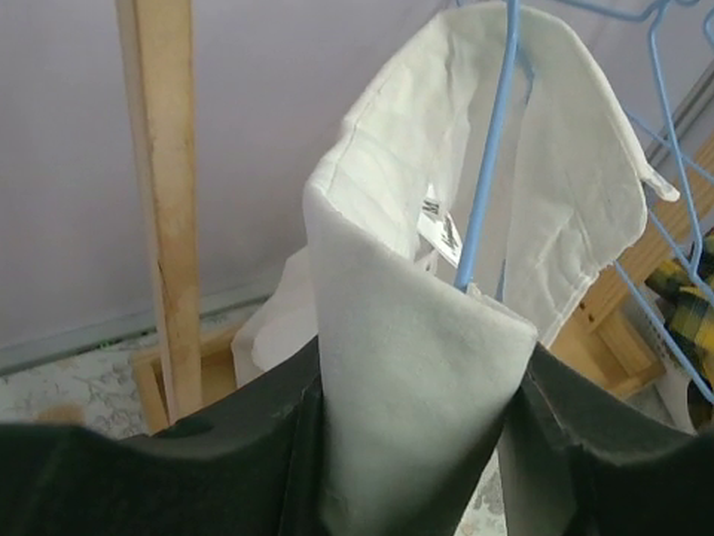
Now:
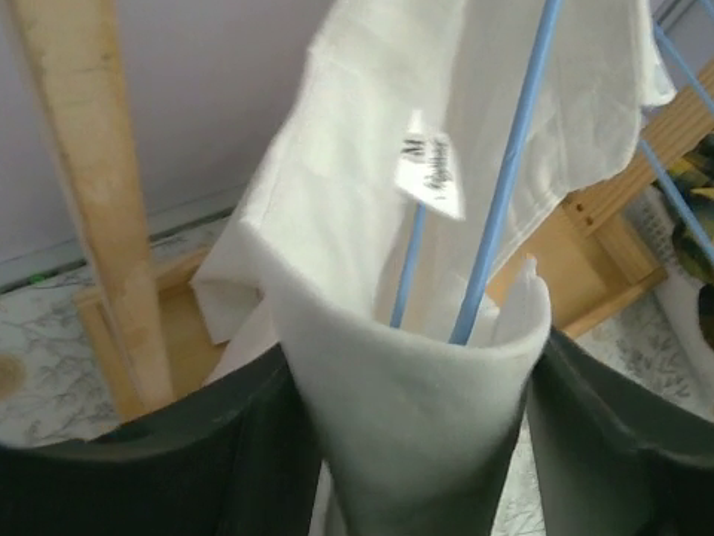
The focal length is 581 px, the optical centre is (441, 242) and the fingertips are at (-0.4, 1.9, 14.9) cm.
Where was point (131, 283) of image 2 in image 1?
[183, 304]
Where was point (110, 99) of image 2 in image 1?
[186, 169]
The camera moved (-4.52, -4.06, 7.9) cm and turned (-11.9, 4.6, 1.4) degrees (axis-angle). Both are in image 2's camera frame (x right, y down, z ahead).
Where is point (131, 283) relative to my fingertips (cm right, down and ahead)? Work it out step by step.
Match in image 1: (183, 304)
Lens distortion: small
With the camera's turn undone = (183, 304) rotated by (11.9, -4.6, -1.4) degrees = (126, 190)
Disparity in y = 190 - 283 = -93 px
Pixels from centre = 190 - 242 = -52 px
Depth = (focal length * move down - pixels from centre * move ahead) / disparity = (581 * (-4.06) - (-52) * 7.9) / (-93) = (-2358.86 - (-410.8)) / (-93) = -1948.06 / (-93) = 20.9 cm
Right of the camera = (x - centre x) * depth / focal length = (131 - 441) * 20.9 / 581 = -11.2 cm
Down from the camera = (y - centre y) * depth / focal length = (283 - 242) * 20.9 / 581 = 1.5 cm
Offset = (right, down, depth) - fingertips = (-11.2, 1.5, 20.9) - (-0.4, 1.9, 14.9) = (-10.8, -0.4, 6.0) cm
Between the fingers? no
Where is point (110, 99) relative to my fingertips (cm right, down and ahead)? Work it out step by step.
Match in image 1: (186, 169)
Lens distortion: small
With the camera's turn undone = (186, 169) rotated by (11.9, -4.6, -1.4) degrees = (110, 43)
Disparity in y = 43 - 99 = -56 px
Pixels from centre = 43 - 242 = -199 px
Depth = (focal length * move down - pixels from centre * move ahead) / disparity = (581 * (-4.06) - (-199) * 7.9) / (-56) = (-2358.86 - (-1572.1)) / (-56) = -786.76 / (-56) = 14.0 cm
Right of the camera = (x - centre x) * depth / focal length = (110 - 441) * 14.0 / 581 = -8.0 cm
Down from the camera = (y - centre y) * depth / focal length = (99 - 242) * 14.0 / 581 = -3.4 cm
Offset = (right, down, depth) - fingertips = (-8.0, -3.4, 14.0) - (-0.4, 1.9, 14.9) = (-7.6, -5.3, -0.9) cm
Between the fingers? no
